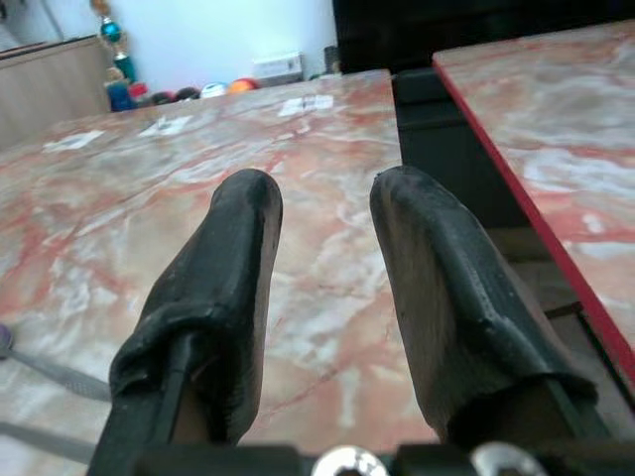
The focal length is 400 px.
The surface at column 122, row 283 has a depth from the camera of 35 cm.
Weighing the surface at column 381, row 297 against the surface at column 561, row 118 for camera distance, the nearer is the surface at column 381, row 297.
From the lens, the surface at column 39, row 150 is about 83 cm away.
